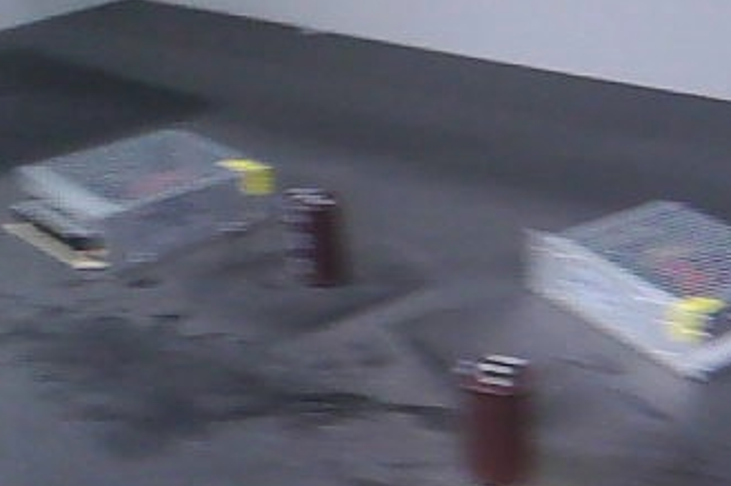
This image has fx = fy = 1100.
### open gripper how much for the maroon capacitor at [494, 385] (centimetres)? Answer in JSON.
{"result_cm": 2.8}

### the depth at the maroon capacitor at [494, 385] (centimetres)? Answer in JSON.
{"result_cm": 46.3}

### Along whichever side is longest, how long is the maroon capacitor at [494, 385] (centimetres)? Answer in JSON.
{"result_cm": 5.7}

